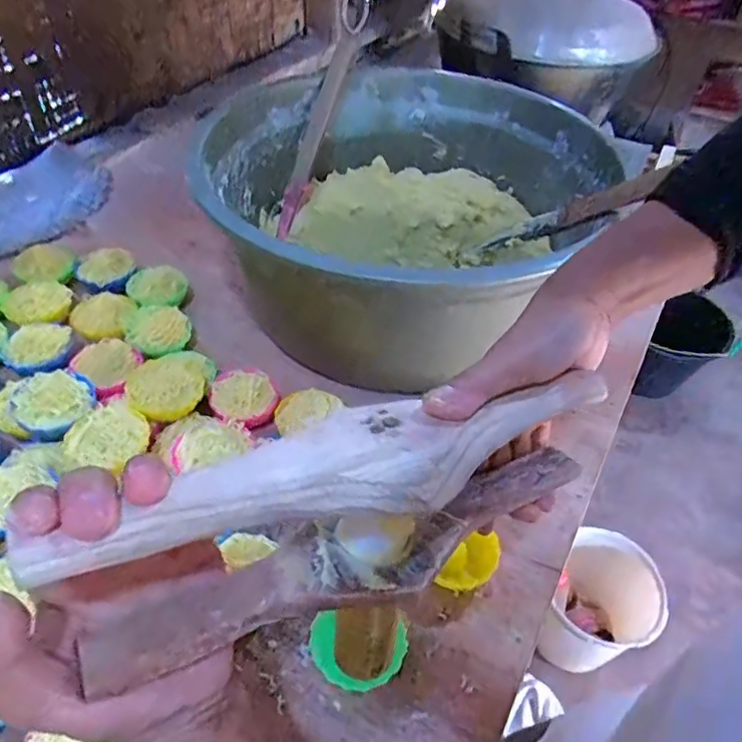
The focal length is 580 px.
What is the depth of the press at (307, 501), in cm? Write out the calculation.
Edges: (22, 587), (608, 388)
Physical size ≈ 28.6 cm
Apparent size = √((608 − 22)² + (587 − 388)²) = 619 px
Depth = focal length × physical size ÷ apparent size = 580 × 28.6 ÷ 619 = 26.8 cm
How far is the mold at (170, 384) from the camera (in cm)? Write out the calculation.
Edges: (124, 388), (205, 388)
Physical size ≈ 6.9 cm
Apparent size = 205 − 124 = 81 px
Depth = focal length × physical size ÷ apparent size = 580 × 6.9 ÷ 81 = 49.4 cm
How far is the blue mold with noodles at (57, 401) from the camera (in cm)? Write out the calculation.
Edges: (8, 404), (95, 404)
Physical size ≈ 7.0 cm
Apparent size = 95 − 8 = 87 px
Depth = focal length × physical size ÷ apparent size = 580 × 7.0 ÷ 87 = 46.7 cm
